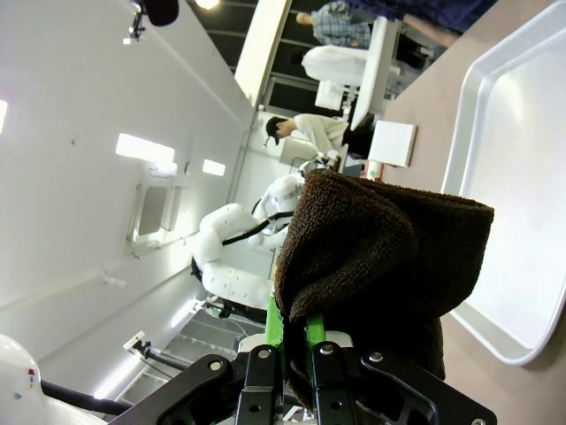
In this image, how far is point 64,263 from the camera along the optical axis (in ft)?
6.480

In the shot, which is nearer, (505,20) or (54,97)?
(505,20)

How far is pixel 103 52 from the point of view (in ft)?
5.963

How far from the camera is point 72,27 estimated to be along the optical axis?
4.730 feet

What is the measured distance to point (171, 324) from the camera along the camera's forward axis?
14.385 feet

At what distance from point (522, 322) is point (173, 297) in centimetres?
461.3

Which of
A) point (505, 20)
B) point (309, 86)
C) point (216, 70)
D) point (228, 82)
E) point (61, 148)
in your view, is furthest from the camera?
point (309, 86)

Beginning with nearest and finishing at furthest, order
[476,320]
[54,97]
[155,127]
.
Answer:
[476,320]
[54,97]
[155,127]

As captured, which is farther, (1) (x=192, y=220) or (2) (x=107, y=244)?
(1) (x=192, y=220)

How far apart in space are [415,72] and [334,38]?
102.9cm

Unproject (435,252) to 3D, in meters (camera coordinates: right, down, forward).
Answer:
(0.062, 0.014, 0.121)

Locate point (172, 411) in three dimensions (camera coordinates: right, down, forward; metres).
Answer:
(-0.031, 0.055, 0.077)

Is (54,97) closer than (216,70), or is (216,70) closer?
(54,97)

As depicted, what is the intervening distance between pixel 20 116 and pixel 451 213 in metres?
2.011

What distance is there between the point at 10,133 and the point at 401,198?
195.8 cm

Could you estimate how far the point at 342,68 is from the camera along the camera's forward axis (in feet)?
10.682

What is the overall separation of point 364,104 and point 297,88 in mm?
3929

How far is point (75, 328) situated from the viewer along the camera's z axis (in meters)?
2.186

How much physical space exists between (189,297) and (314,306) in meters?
5.272

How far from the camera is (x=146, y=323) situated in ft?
11.698

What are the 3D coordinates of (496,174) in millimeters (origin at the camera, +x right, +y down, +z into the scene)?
(272, -55, 347)

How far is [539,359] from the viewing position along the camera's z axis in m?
0.194

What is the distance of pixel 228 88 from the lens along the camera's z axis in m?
4.428
